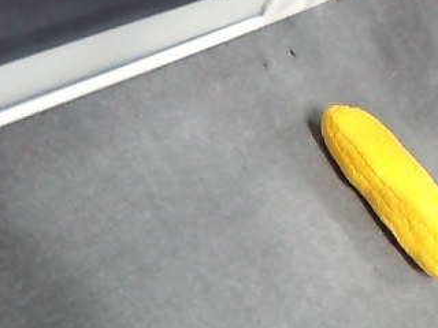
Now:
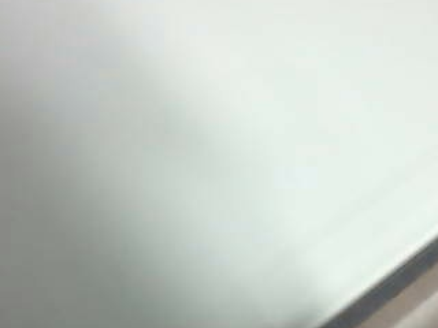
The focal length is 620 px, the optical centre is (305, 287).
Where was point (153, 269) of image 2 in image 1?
out of view
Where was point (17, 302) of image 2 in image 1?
out of view
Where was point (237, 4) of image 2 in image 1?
out of view
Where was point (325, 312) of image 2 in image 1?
out of view
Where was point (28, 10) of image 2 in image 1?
out of view
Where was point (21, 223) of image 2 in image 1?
out of view
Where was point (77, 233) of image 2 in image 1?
out of view
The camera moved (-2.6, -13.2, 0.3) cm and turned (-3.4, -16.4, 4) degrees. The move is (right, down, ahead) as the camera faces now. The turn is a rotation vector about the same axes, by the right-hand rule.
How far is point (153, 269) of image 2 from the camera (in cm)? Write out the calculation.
In image 1: out of view, so can't triangulate
Estimated depth ≈ 12.8 cm
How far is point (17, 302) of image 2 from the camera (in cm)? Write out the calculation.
In image 1: out of view, so can't triangulate
Estimated depth ≈ 12.2 cm
